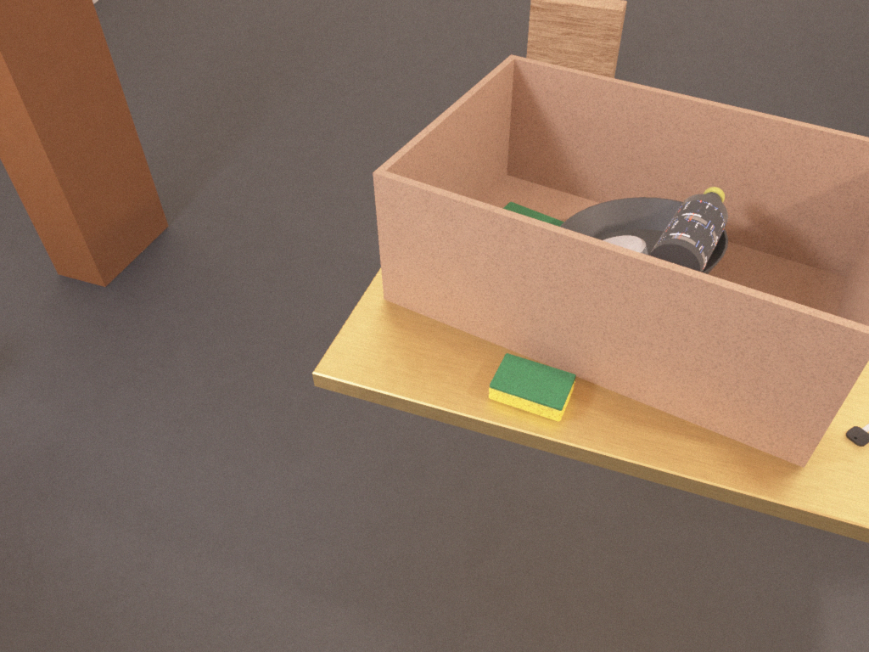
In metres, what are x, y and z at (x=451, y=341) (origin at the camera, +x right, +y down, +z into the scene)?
(0.025, 0.022, 1.015)

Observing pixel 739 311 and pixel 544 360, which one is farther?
pixel 544 360

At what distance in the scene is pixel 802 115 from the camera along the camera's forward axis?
272.4 centimetres

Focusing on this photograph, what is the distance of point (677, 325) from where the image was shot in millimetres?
823

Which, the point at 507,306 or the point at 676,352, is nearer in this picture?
the point at 676,352

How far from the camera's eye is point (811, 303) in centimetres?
105.5

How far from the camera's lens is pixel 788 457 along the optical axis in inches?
33.83

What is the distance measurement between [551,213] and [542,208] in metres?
0.02

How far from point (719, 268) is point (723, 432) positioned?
32.6 centimetres

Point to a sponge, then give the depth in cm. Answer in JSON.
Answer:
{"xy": [532, 386], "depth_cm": 91.7}

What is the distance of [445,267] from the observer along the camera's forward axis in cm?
96.6

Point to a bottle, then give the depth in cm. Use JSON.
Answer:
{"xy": [693, 231], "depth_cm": 90.7}

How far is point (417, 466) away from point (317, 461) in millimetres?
227

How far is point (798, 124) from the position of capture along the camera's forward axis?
3.272 feet

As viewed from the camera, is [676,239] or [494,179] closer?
[676,239]

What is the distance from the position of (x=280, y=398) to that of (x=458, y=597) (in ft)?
2.17

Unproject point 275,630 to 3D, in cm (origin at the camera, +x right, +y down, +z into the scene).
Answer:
(-30.2, 57.7, 136.5)

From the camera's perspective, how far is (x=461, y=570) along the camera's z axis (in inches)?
56.86

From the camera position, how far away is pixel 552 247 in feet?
2.78
